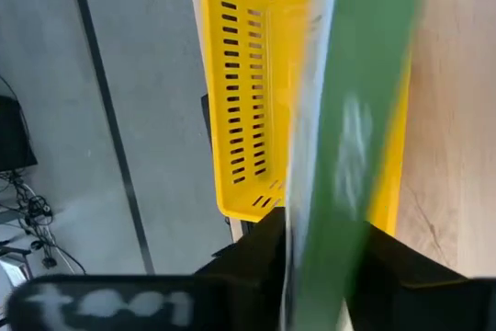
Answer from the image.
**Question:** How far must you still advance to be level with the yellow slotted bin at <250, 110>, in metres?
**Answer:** 0.110 m.

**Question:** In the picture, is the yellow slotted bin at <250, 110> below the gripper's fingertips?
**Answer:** No.

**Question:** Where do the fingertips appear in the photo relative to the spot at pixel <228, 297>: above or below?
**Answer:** Above.

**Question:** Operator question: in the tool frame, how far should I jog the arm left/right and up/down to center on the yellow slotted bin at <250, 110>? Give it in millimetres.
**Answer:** Left by 34 mm, up by 23 mm.

